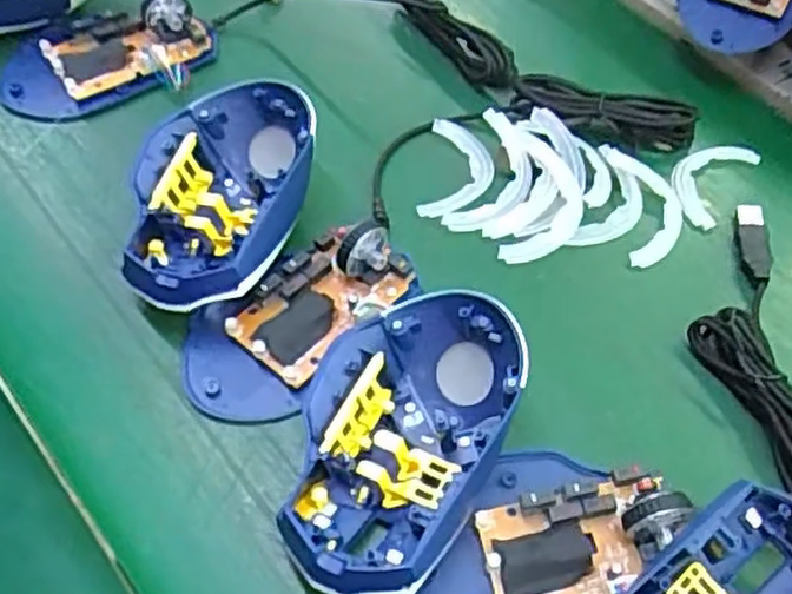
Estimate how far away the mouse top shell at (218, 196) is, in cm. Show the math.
Edges: (228, 86), (226, 300)
Physical span ~ 9.9 cm
Span in the image = sqrt((228 - 226)**2 + (300 - 86)**2) = 214 px
Focal length ~ 840 px
Depth = focal length * physical span / span in the image = 840 * 9.9 / 214 = 38.9 cm
